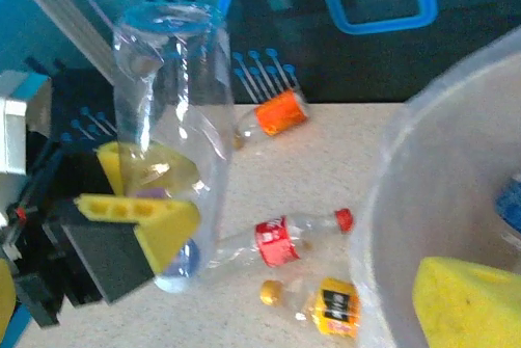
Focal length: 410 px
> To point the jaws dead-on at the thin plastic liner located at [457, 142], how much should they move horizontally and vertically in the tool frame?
right by 0.171 m, down by 0.061 m
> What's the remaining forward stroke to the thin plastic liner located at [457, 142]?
~0.177 m
